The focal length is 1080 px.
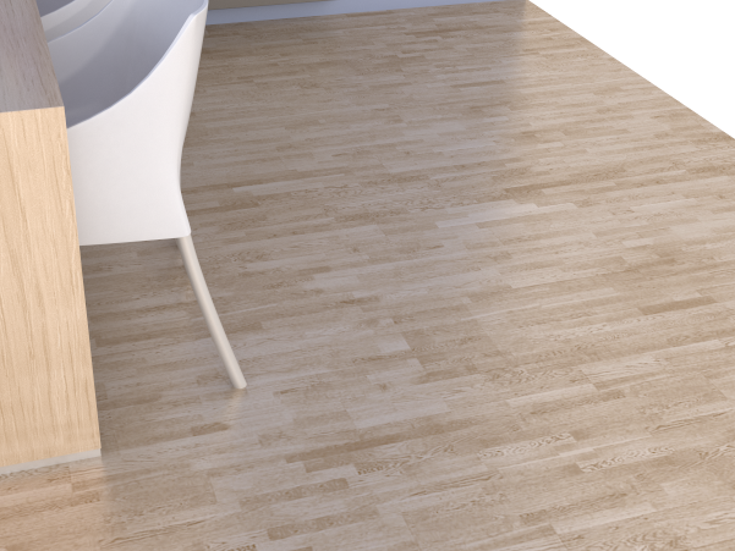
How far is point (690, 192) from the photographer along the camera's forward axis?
3074 mm

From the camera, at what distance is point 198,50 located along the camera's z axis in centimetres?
193

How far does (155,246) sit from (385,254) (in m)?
0.58

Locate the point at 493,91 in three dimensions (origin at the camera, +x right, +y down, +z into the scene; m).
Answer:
(0.42, -0.62, 3.65)

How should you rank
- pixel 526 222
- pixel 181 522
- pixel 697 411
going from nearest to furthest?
pixel 181 522 → pixel 697 411 → pixel 526 222

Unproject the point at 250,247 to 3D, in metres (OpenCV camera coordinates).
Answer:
(-0.30, -0.07, 2.72)

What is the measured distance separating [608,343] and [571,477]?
18.1 inches

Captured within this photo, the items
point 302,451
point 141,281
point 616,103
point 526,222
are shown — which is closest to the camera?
point 302,451

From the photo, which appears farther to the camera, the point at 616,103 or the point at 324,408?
the point at 616,103

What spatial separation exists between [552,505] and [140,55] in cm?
123

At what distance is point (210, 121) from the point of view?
11.0 feet

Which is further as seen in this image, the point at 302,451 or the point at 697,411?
the point at 697,411

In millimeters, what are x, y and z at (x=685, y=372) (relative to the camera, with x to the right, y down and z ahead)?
(679, 206, 2359)

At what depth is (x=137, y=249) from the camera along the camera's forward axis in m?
2.69

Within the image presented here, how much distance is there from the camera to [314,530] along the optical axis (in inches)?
75.4

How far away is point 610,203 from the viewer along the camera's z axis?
3.00 m

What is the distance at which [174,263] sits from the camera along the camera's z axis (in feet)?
8.67

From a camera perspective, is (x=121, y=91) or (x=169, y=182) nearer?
(x=169, y=182)

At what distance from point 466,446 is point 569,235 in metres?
0.90

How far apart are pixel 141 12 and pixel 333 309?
789mm

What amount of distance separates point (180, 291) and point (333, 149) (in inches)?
34.1

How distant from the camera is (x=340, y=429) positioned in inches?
84.6

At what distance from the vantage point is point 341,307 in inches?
98.9
